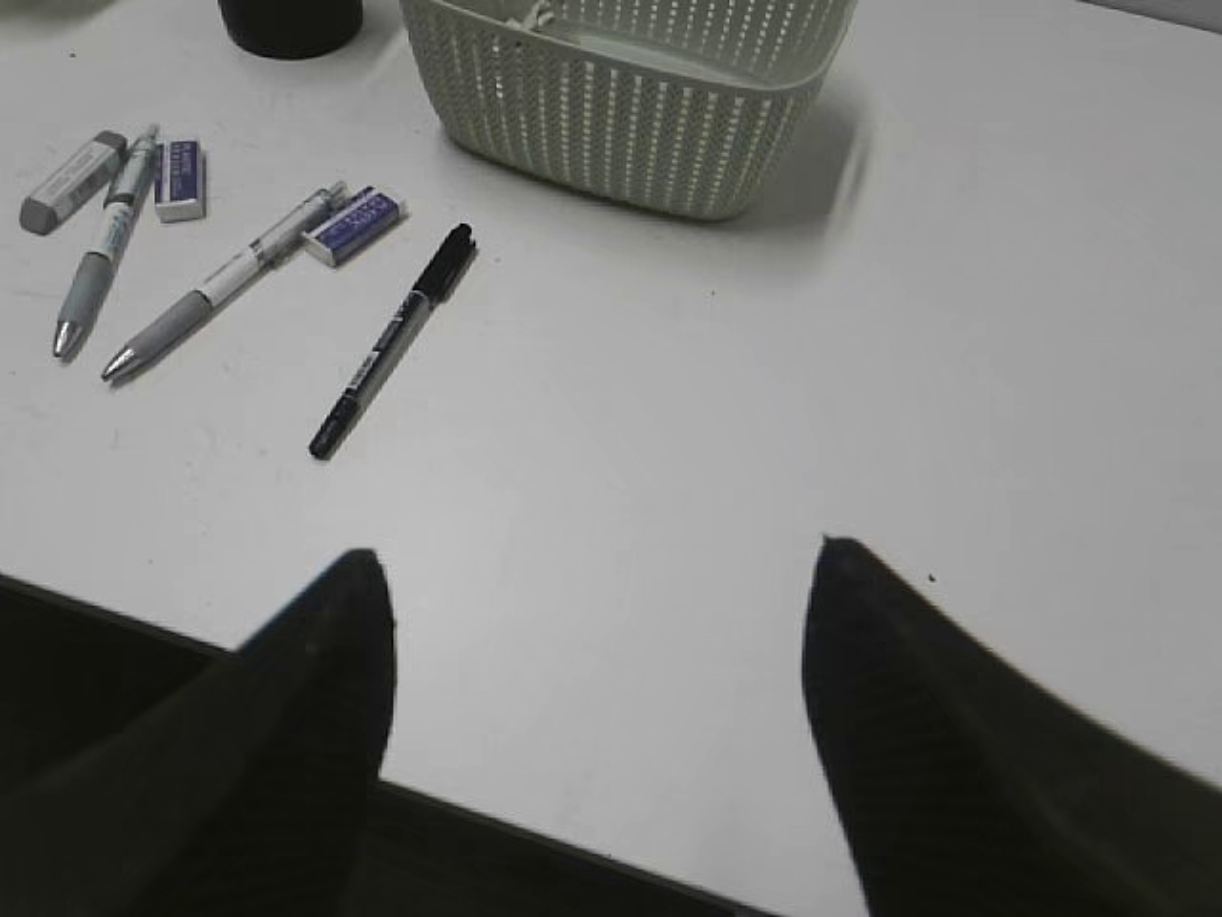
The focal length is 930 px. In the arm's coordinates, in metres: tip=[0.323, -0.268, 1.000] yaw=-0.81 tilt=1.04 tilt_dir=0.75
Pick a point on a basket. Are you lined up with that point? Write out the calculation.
Basket: at (663, 104)
Going straight down, the gripper lands at: (585, 891)
Error right in the image ≈ 0.032 m
Error up in the image ≈ 0.290 m
Image right, in the arm's axes = (cos(yaw), sin(yaw)) = (cos(-0.81), sin(-0.81)) = (0.689, -0.724)
Image up, in the arm's axes = (-sin(yaw), cos(yaw)) = (0.724, 0.689)
Move = error right × image right + error up × image up = 0.032 × (0.689, -0.724) + 0.290 × (0.724, 0.689) = (0.232, 0.177) m
Target = tip + move = (0.323, -0.268) + (0.232, 0.177) = (0.555, -0.091) m
Distance to move = √(0.232² + 0.177²) = 0.292 m
Lined up (within 0.02 m)? 0.292 ≥ 0.02, so no
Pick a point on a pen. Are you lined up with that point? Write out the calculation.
Pen: at (434, 285)
Going straight down, the gripper lands at: (585, 891)
Error right in the image ≈ -0.068 m
Error up in the image ≈ 0.242 m
Image right, in the arm's axes = (cos(yaw), sin(yaw)) = (cos(-0.81), sin(-0.81)) = (0.689, -0.724)
Image up, in the arm's axes = (-sin(yaw), cos(yaw)) = (0.724, 0.689)
Move = error right × image right + error up × image up = -0.068 × (0.689, -0.724) + 0.242 × (0.724, 0.689) = (0.128, 0.216) m
Target = tip + move = (0.323, -0.268) + (0.128, 0.216) = (0.451, -0.052) m
Distance to move = √(0.128² + 0.216²) = 0.251 m
Lined up (within 0.02 m)? 0.251 ≥ 0.02, so no
